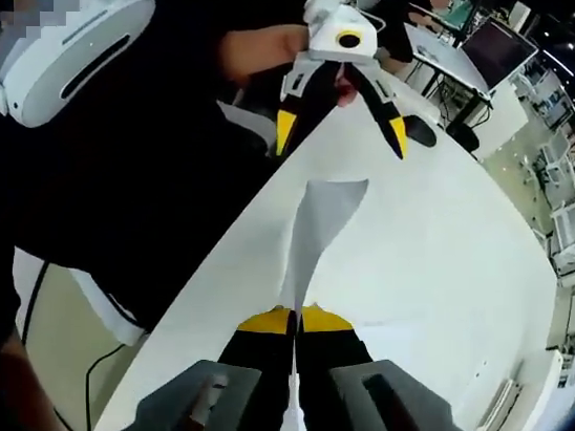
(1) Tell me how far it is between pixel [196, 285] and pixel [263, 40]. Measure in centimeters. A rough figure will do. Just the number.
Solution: 38
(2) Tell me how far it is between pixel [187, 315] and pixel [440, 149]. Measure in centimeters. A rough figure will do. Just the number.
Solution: 60
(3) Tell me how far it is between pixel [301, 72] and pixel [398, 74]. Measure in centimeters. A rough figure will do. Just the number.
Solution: 176
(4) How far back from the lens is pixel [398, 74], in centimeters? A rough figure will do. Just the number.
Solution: 137
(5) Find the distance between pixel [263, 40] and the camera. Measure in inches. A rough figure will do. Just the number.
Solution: 10
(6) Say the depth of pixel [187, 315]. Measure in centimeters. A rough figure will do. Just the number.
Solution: 26
